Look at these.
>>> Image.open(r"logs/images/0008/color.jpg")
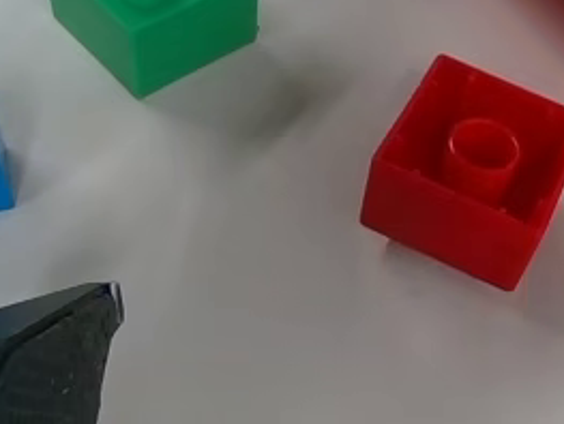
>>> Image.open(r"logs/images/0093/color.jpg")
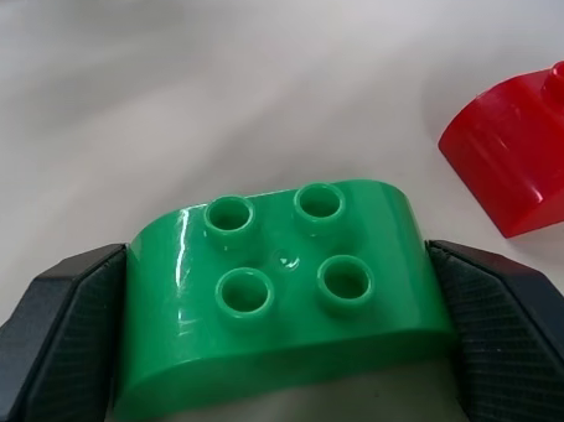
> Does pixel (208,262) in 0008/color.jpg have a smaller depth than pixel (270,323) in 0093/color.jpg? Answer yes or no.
No
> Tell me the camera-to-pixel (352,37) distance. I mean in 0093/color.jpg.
158 mm
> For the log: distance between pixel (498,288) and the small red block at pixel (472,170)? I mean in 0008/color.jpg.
24 mm
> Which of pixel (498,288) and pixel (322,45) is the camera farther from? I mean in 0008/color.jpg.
Pixel (322,45)
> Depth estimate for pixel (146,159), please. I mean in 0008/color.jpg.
171 mm
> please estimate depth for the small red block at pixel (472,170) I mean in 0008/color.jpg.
147 mm
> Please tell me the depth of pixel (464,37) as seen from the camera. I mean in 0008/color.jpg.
195 mm
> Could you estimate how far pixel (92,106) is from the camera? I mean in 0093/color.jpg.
135 mm
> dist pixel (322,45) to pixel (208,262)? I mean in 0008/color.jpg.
62 mm
